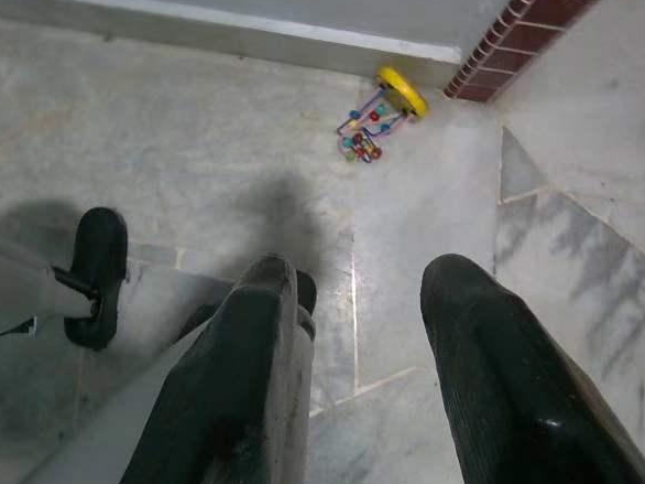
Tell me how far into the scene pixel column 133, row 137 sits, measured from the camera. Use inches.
~25.7 inches
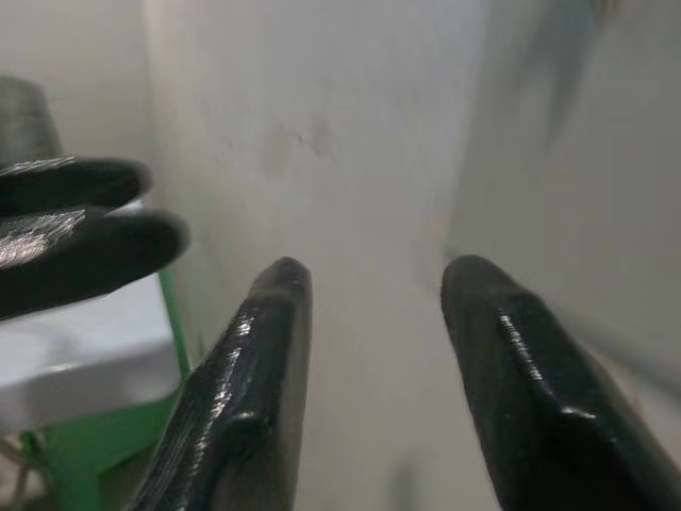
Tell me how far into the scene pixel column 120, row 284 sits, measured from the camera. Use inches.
~4.9 inches
